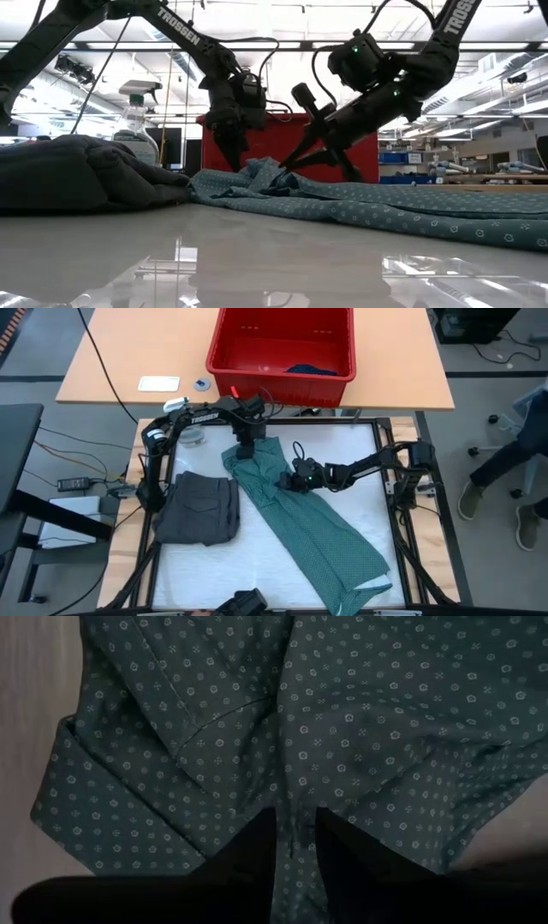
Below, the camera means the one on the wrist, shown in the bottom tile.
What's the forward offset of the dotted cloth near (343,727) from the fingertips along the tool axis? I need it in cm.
5.1 centimeters from the fingertips.
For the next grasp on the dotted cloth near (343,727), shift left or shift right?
Looks like right.
